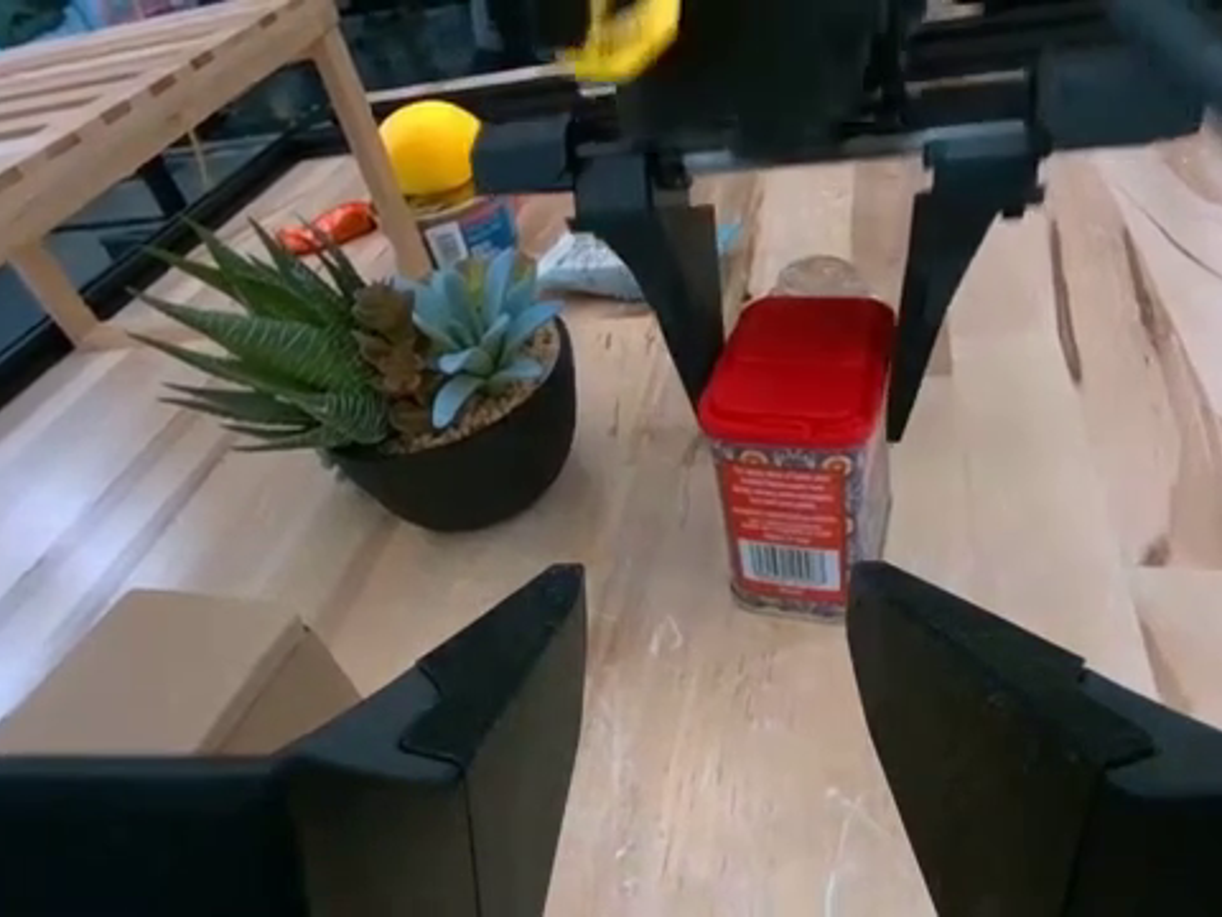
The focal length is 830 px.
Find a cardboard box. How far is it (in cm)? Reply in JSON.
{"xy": [199, 676], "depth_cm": 15.6}
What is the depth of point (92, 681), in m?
0.161
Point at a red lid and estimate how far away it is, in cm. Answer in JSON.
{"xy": [800, 373], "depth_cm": 23.1}
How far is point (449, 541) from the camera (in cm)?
33.2
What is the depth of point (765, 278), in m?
0.439
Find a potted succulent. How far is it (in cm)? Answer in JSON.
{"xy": [408, 378], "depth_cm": 27.1}
